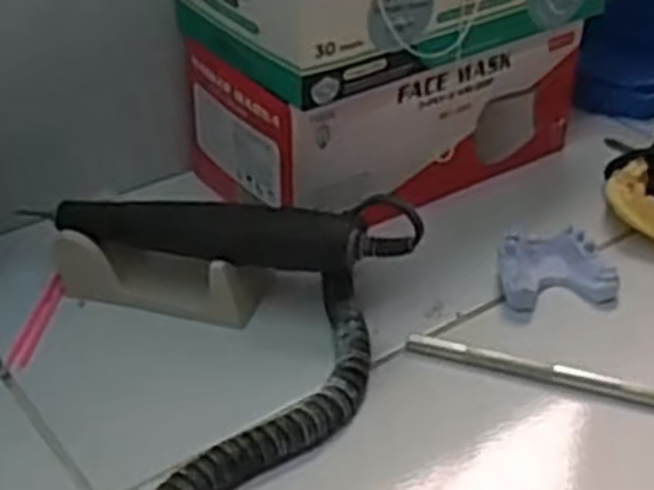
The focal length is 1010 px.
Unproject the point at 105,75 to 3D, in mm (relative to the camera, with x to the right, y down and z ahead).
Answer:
(-127, -98, 588)

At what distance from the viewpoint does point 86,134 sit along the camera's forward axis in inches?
23.00

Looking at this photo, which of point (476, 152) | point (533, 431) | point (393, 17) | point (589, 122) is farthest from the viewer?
point (533, 431)

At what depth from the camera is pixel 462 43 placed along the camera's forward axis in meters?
0.49

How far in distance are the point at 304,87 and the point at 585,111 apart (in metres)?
0.25

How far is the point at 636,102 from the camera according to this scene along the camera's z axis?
0.63 m

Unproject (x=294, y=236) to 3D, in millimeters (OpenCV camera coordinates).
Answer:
(-14, -4, 450)

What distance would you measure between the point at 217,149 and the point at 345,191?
0.07m

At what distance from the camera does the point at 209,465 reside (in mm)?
386

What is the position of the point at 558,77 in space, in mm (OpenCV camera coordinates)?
(131, -94, 561)

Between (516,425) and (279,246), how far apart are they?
0.44m

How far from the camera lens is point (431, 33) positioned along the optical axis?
47.4 cm

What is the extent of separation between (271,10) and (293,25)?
0.55 inches

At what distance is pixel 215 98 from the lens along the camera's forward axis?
20.19 inches

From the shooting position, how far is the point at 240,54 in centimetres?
47.9

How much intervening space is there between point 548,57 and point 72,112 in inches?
10.65

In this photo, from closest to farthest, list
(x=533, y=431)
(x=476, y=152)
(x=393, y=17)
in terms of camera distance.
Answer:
(x=393, y=17)
(x=476, y=152)
(x=533, y=431)

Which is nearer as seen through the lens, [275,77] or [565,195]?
[275,77]

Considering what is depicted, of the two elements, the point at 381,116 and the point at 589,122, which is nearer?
the point at 381,116

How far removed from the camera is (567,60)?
22.09 inches

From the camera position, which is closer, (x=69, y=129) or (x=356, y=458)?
(x=69, y=129)

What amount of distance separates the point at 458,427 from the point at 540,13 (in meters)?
0.41

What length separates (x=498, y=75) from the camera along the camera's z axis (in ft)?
1.74
